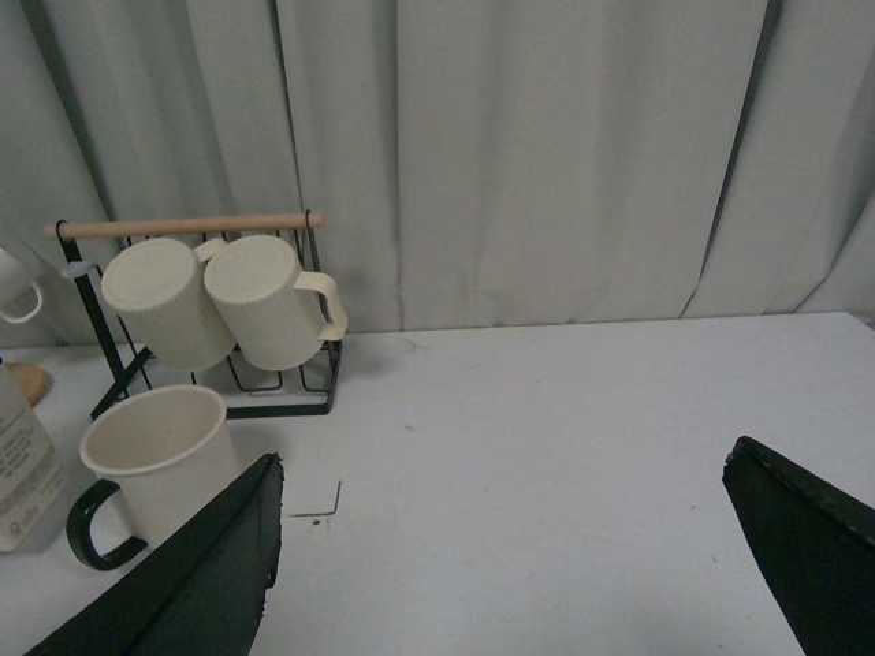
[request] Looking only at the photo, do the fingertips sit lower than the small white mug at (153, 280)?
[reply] Yep.
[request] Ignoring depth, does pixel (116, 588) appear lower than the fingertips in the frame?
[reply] Yep.
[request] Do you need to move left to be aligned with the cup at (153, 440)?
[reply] Yep.
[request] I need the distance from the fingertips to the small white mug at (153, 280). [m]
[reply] 0.404 m.
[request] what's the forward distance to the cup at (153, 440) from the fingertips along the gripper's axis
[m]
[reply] 0.248 m.
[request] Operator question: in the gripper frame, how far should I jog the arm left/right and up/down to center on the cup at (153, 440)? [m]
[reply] Left 0.231 m; down 0.214 m.
